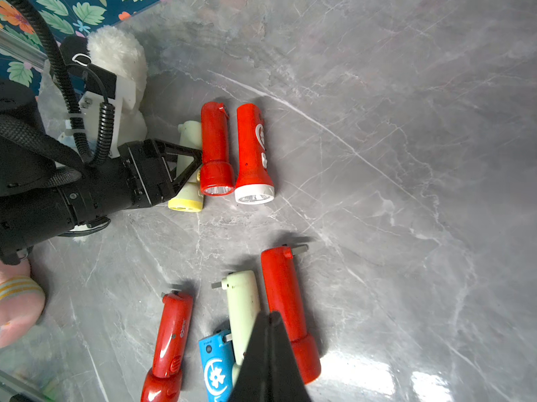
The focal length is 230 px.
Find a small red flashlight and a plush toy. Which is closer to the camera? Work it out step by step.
Small red flashlight: at (217, 176), depth ≈ 28.4 cm
Plush toy: at (11, 295), depth ≈ 40.6 cm
Comparison: 28.4 < 40.6
Answer: small red flashlight
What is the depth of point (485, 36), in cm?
22.4
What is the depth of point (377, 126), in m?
0.252
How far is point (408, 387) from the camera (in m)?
0.209
